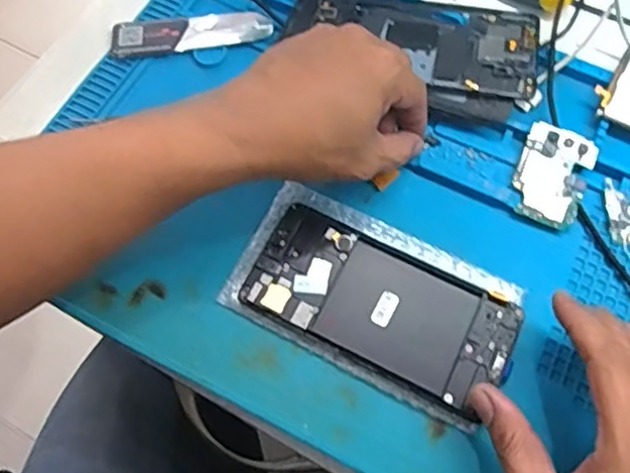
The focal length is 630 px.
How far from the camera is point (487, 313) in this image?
380mm

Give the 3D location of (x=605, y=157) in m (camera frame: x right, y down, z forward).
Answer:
(0.198, -0.054, 0.418)

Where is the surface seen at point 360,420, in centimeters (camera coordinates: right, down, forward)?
(2.7, 10.4, 37.3)

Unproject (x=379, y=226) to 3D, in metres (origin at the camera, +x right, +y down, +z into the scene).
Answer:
(0.042, -0.007, 0.409)

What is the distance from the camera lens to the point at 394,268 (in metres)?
0.39

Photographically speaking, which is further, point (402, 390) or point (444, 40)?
point (444, 40)

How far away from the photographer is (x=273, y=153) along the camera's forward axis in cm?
33.5

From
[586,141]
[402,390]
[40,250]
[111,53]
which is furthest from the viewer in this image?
[111,53]

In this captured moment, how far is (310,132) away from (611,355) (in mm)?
185

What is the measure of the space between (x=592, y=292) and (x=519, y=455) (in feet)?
0.42

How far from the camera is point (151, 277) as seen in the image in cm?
41.0

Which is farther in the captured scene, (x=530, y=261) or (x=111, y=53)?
(x=111, y=53)

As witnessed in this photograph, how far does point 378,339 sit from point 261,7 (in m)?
0.27

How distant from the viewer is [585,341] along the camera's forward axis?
0.31 m

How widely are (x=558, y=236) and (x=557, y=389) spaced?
97mm

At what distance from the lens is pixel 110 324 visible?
0.40 metres

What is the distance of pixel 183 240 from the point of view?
41.5 centimetres

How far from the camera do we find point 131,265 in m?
0.41

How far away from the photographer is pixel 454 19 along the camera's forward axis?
45.2 centimetres

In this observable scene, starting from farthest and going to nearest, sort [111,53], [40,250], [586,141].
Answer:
[111,53]
[586,141]
[40,250]

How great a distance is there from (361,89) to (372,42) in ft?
0.10

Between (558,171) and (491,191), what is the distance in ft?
0.15

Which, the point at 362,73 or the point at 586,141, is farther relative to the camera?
the point at 586,141
